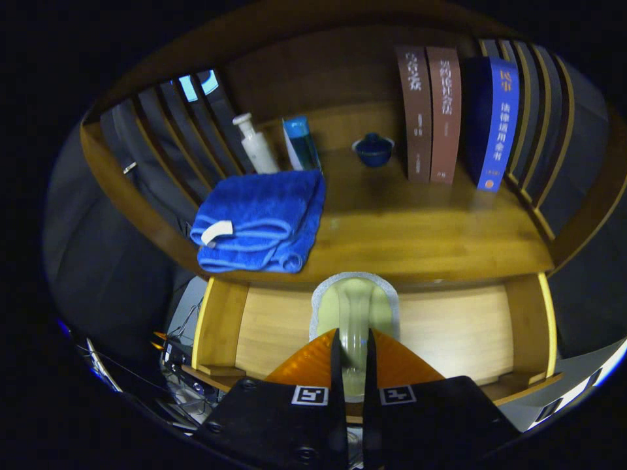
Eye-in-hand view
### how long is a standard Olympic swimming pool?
50 metres

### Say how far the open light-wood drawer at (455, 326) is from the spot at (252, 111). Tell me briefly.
61.9 cm

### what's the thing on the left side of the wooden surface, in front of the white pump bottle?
It's a folded blue towel or cloth.

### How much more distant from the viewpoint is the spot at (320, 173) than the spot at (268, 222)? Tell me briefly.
About 9.1 cm.

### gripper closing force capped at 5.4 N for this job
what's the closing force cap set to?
5.4 N

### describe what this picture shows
A wrist or hand-held camera view of a gripper holding a clear object over an open light-wood drawer, with books, a blue cloth, a white pump bottle and a small dark blue pot on the wooden surface behind it.

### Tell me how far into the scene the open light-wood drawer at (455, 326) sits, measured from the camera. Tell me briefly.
About 24.0 cm from the camera.

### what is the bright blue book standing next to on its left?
It's next to a dark navy book, with two brownish-red books further left.

